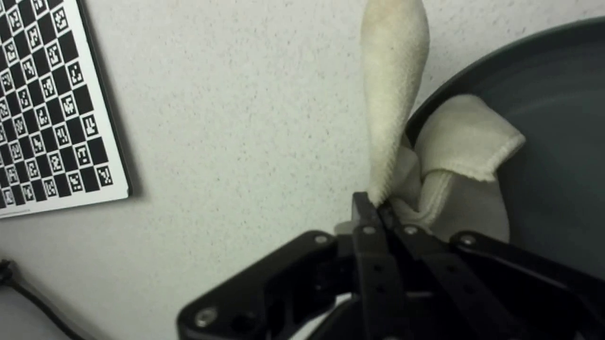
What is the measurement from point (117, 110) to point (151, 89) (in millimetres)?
63

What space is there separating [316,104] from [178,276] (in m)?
0.29

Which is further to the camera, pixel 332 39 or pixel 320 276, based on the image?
pixel 332 39

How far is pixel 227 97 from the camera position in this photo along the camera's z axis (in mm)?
338

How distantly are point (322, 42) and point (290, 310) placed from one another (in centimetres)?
23.0

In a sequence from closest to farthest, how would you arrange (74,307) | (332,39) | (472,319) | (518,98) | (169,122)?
(472,319), (518,98), (332,39), (169,122), (74,307)

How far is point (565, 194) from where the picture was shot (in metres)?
0.23

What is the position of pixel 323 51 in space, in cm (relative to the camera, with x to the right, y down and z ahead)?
(1.6, -9.8, 28.4)

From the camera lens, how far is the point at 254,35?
30.9 cm

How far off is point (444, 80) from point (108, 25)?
35.8 cm

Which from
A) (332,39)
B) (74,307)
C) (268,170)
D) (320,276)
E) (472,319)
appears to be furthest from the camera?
(74,307)

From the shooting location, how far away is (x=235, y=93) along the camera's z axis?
33.3 cm

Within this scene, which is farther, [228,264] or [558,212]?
[228,264]

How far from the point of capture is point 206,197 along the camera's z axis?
38.3cm

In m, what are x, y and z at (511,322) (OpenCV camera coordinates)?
(0.045, 0.033, 0.075)

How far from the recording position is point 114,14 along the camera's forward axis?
37.7 cm

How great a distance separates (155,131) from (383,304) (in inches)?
14.58

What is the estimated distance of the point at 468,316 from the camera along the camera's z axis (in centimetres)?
7.9

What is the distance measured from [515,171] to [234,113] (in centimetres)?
24.3

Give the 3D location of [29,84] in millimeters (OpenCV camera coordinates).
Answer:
(-366, -116, 464)

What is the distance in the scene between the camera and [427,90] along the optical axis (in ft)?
0.84

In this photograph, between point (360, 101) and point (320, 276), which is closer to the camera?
point (320, 276)

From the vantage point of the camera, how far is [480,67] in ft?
0.69
